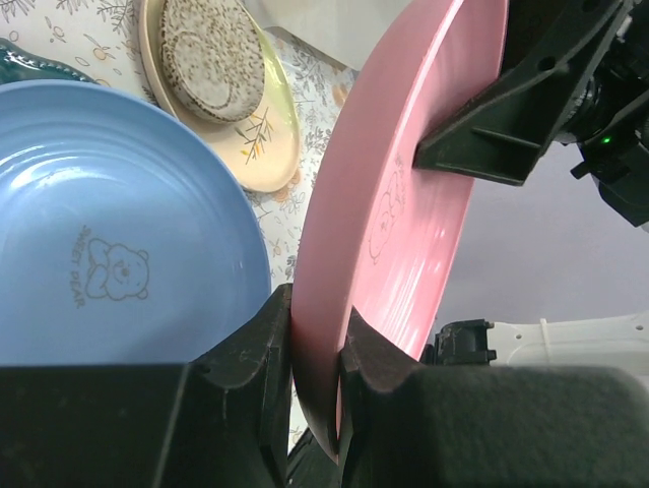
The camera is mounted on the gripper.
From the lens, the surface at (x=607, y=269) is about 691 mm away.
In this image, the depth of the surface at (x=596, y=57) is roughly 201 mm.
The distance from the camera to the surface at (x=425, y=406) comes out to 33 mm.
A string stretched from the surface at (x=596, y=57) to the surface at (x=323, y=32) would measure 374 mm.
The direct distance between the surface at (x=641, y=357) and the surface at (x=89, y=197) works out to 529 mm.
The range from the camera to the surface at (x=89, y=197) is 219 mm.
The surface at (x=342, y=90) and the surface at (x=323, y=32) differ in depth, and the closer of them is the surface at (x=323, y=32).
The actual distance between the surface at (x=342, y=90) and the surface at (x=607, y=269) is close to 550 mm.
